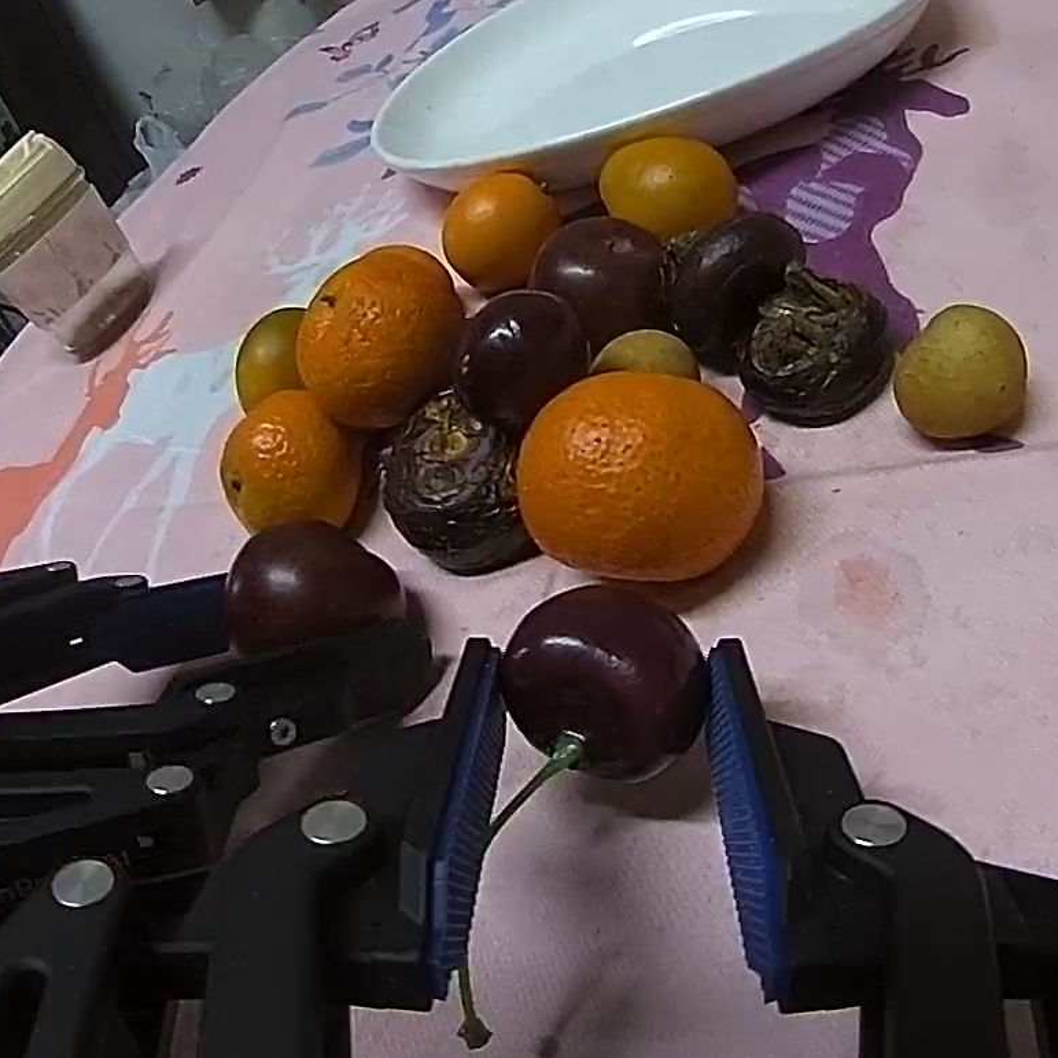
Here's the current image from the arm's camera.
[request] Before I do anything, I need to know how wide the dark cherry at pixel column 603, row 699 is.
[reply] Around 3 cm
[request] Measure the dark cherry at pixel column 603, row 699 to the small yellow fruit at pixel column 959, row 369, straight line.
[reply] Around 9 cm
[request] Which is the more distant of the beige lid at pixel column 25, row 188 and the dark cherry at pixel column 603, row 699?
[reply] The beige lid
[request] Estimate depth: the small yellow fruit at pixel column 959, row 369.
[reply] Around 15 cm
